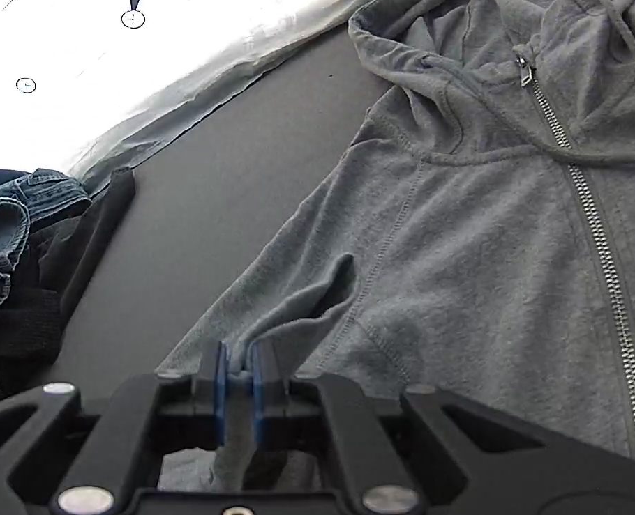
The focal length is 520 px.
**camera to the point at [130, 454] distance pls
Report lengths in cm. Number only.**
6.6

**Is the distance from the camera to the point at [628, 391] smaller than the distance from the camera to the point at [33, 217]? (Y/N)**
Y

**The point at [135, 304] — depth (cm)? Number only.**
46.0

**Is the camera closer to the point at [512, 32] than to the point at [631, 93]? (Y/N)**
N

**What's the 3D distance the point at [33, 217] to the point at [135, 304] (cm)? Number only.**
27.6

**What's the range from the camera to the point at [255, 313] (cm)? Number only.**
34.5

